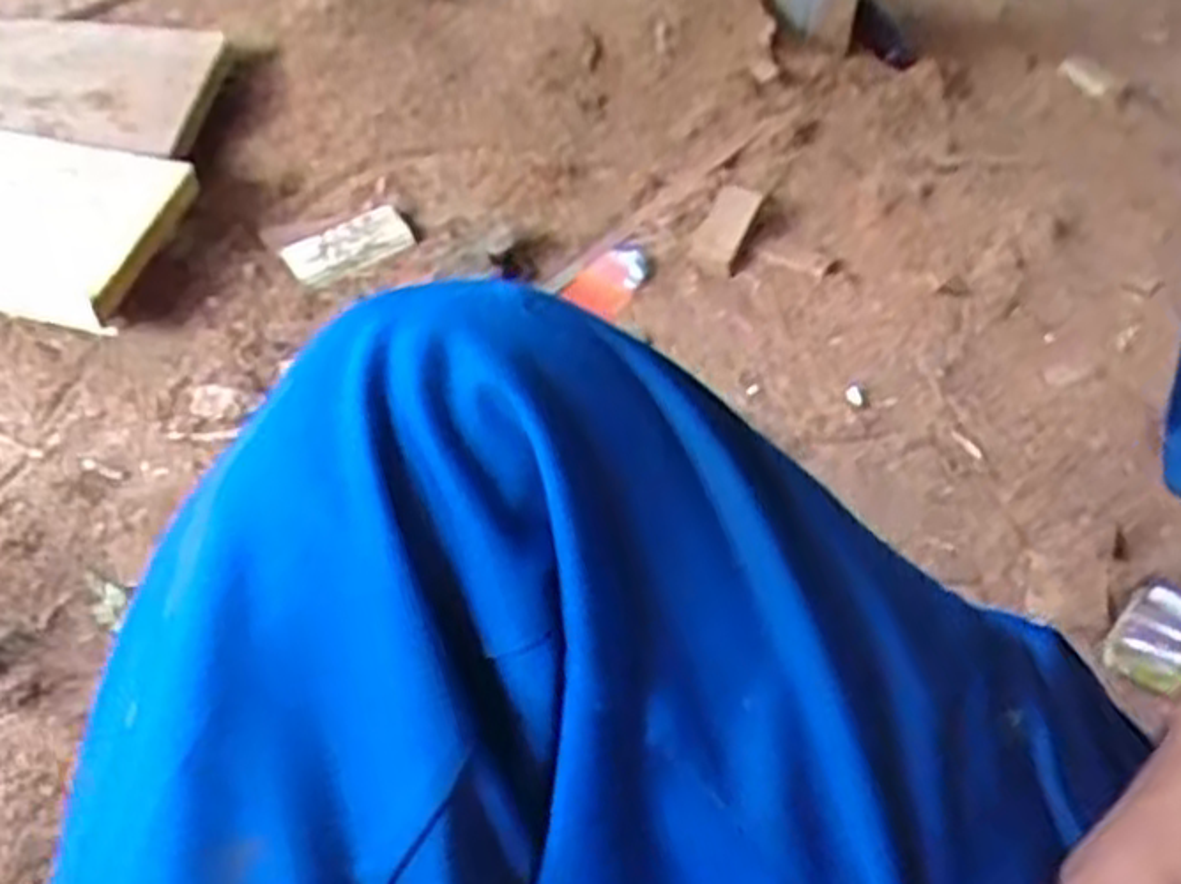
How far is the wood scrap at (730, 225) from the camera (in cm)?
125.3
